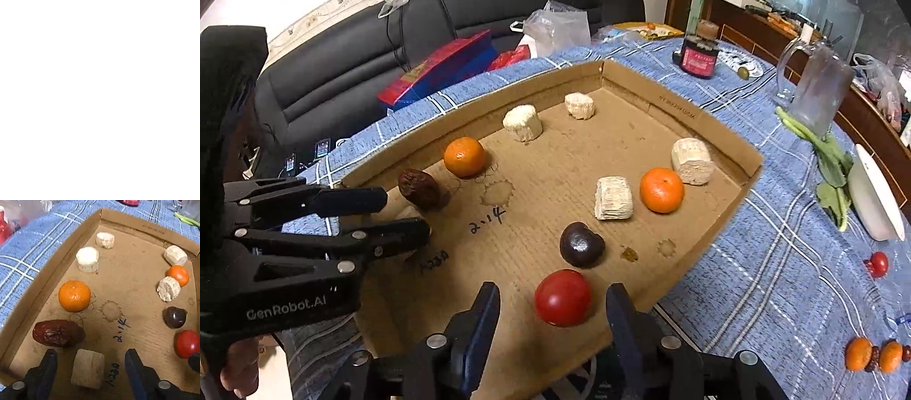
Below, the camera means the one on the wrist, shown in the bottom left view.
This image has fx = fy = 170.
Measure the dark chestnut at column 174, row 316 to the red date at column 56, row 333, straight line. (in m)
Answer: about 0.13 meters
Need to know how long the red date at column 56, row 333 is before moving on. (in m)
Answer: about 0.05 meters
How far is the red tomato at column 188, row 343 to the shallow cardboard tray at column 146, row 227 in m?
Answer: about 0.21 meters
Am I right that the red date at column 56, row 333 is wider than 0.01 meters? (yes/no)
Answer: yes
